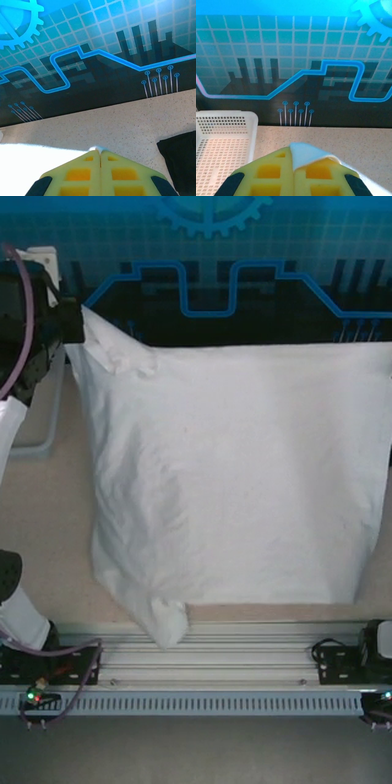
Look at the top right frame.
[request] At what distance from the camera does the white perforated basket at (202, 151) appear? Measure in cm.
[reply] 53.5 cm.
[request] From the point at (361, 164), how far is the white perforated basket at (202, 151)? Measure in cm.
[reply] 53.4 cm.
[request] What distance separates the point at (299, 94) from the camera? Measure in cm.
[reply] 50.1 cm.
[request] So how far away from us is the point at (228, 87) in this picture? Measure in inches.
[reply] 19.1 in.
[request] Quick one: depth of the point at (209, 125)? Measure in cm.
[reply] 54.8 cm.
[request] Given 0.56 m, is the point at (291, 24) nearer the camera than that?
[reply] Yes.
